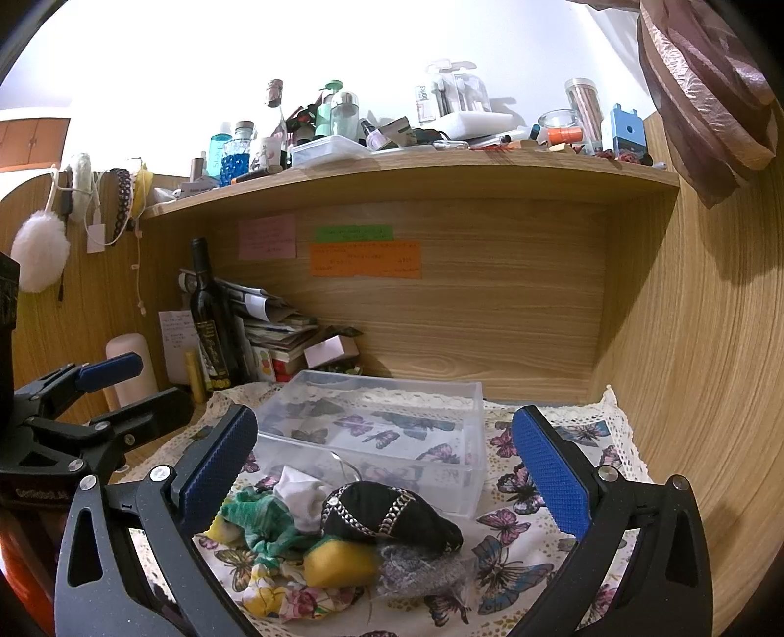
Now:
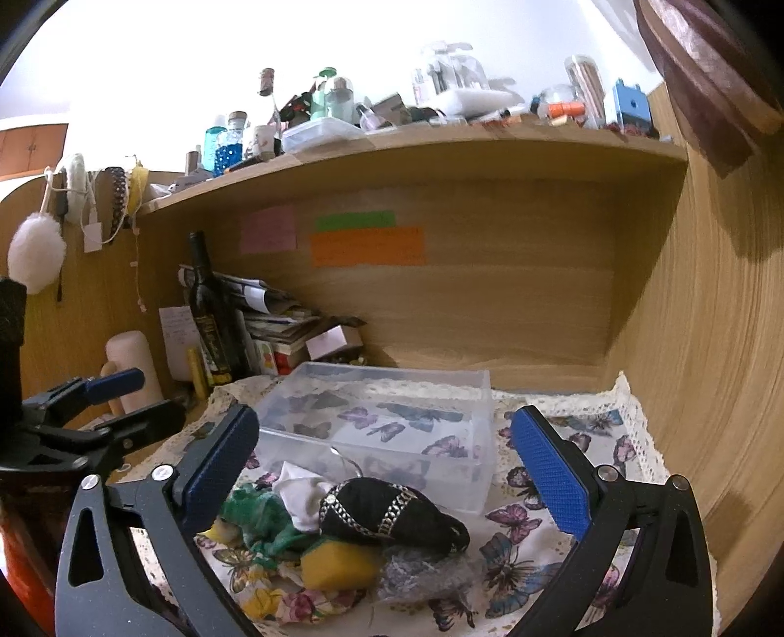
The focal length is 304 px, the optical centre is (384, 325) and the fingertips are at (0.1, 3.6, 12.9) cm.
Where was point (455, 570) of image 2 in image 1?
[450, 568]
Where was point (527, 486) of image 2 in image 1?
[517, 492]
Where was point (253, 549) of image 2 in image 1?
[255, 549]
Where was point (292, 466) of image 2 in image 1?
[291, 470]
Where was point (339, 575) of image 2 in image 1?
[341, 573]
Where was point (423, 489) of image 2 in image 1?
[419, 492]
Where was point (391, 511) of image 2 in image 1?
[391, 512]
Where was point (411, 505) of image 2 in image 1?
[410, 507]
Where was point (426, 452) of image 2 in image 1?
[419, 459]
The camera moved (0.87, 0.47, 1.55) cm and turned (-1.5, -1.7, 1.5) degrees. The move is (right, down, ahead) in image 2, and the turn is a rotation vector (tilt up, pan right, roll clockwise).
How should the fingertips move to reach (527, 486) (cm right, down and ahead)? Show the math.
In image 1: (517, 492)
Lens distortion: too large to triangulate
Estimated depth ~ 26.0 cm
Right of the camera ~ 15.0 cm
Down from the camera ~ 16.9 cm
Offset = (right, down, depth) - fingertips = (15.0, 16.9, 26.0) - (0.1, 3.6, 12.9) = (14.9, 13.3, 13.1) cm
Would closing now pinch that exact spot? no
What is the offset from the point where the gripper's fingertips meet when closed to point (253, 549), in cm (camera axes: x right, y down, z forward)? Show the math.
In image 1: (255, 549)
Lens distortion: too large to triangulate
Estimated depth ~ 18.6 cm
Right of the camera ~ -11.1 cm
Down from the camera ~ 19.0 cm
Offset = (right, down, depth) - fingertips = (-11.1, 19.0, 18.6) - (0.1, 3.6, 12.9) = (-11.2, 15.4, 5.7) cm
Would closing now pinch that exact spot? no
